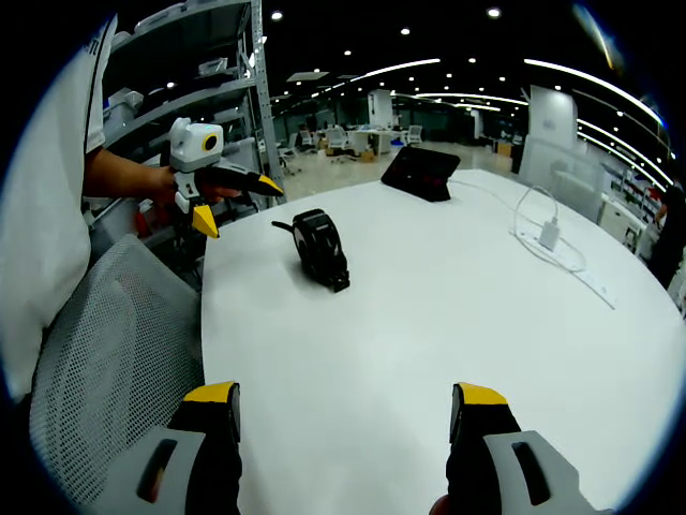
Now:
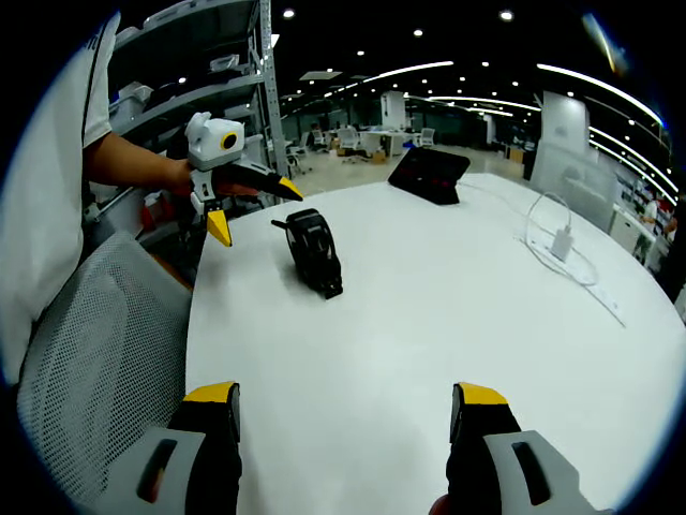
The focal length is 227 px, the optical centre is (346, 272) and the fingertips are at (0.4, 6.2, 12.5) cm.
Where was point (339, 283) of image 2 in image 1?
[346, 277]
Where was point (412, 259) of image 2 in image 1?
[411, 253]
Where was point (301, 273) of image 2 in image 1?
[309, 268]
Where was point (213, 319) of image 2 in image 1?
[225, 317]
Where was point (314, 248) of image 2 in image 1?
[322, 245]
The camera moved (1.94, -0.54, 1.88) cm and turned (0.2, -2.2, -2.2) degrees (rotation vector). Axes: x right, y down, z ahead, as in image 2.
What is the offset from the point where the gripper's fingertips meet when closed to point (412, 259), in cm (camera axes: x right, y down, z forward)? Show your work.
In image 1: (411, 253)
Lens distortion: small
Without the rotation = (411, 253) rotated by (-0.2, 2.2, 2.2) degrees = (421, 256)
Disparity in x = 421 − 412 = 9 px, too small to triangulate
Estimated depth ≈ 32.3 cm
Right of the camera ≈ 9.6 cm
Down from the camera ≈ -2.0 cm
From the fingertips = (right, down, depth) − fingertips = (9.6, -2.0, 32.3) − (0.4, 6.2, 12.5) = (9.2, -8.2, 19.8) cm
Would the fingertips close on that exact spot? no
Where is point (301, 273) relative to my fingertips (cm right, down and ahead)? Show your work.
In image 1: (309, 268)
Lens distortion: small
Without the rotation = (309, 268) rotated by (-0.2, 2.2, 2.2) degrees = (318, 268)
Disparity in x = 318 − 301 = 17 px
Pixels from centre = 318 − 346 = -28 px
Depth = (focal length × move right − pixels from centre × move ahead) ÷ disparity = (227 × 1.94 − (-28) × 1.88) ÷ 17 = (440.38 − (-52.64)) ÷ 17 = 493.02 ÷ 17 = 29.0 cm
Right of the camera = (x − centre x) × depth ÷ focal length = (301 − 346) × 29.0 ÷ 227 = -5.7 cm
Down from the camera = (y − centre y) × depth ÷ focal length = (273 − 272) × 29.0 ÷ 227 = 0.1 cm
From the fingertips = (right, down, depth) − fingertips = (-5.7, 0.1, 29.0) − (0.4, 6.2, 12.5) = (-6.1, -6.1, 16.5) cm
Would the fingertips close on that exact spot? no
